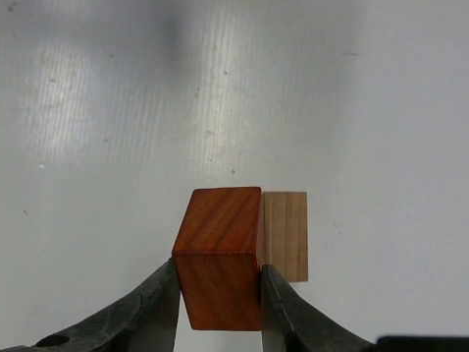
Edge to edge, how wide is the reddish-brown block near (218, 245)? 0.031 metres
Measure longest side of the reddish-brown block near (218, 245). 0.057 metres
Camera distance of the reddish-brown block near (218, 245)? 0.137 metres
